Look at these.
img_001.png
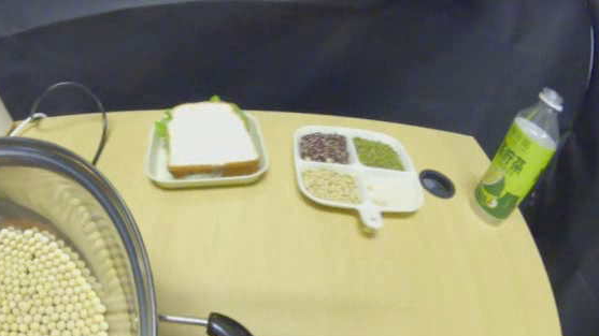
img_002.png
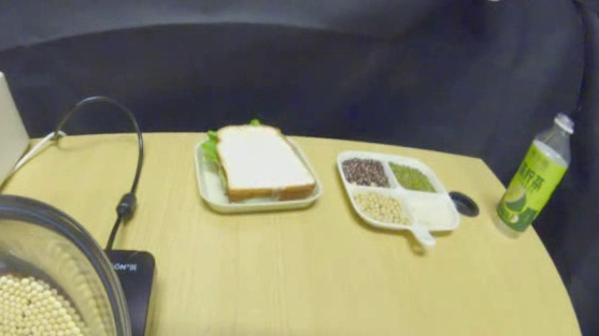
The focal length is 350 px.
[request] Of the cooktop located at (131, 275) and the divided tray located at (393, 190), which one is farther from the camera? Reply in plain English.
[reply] That would be the divided tray.
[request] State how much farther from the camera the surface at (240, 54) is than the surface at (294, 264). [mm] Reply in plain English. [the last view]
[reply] About 230 millimeters further away.
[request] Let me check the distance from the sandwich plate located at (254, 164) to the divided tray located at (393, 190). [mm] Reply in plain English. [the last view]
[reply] My estimate is 192 millimeters.
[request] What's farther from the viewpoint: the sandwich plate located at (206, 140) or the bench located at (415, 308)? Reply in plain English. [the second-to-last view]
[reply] The sandwich plate is further.
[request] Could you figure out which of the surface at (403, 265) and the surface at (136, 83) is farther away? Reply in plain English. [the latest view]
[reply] The surface at (136, 83), I'd say.
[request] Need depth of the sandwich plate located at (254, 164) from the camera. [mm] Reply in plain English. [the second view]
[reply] Depth: 419 millimeters.
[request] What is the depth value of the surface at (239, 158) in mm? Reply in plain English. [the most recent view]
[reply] Its depth is about 423 millimeters.
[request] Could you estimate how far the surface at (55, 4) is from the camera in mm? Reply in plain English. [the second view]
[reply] Around 415 millimeters.
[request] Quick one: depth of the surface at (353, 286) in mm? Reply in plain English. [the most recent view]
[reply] 336 millimeters or so.
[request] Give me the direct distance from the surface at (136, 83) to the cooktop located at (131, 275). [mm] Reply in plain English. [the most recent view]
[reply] I get 444 millimeters.
